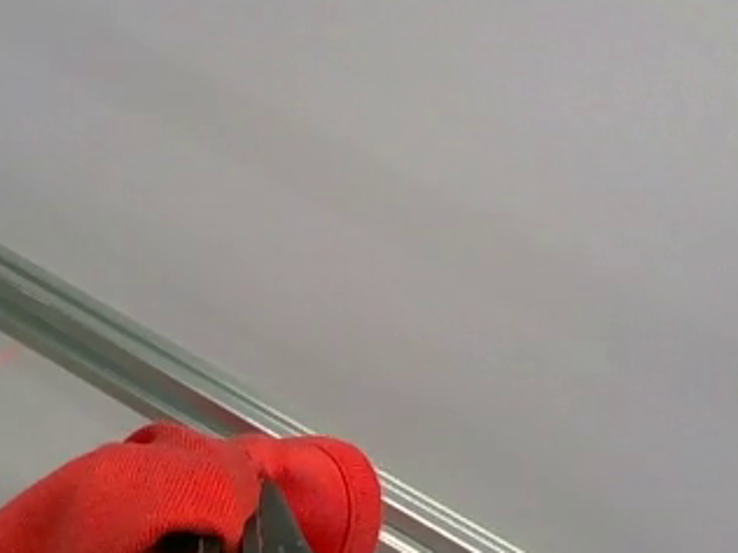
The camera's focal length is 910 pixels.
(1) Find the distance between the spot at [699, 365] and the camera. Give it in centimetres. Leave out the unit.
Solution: 69.2
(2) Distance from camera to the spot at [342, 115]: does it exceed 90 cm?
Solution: No
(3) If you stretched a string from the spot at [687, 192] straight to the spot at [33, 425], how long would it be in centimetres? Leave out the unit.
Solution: 62.5
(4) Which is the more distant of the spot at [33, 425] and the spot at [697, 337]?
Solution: spot at [33, 425]
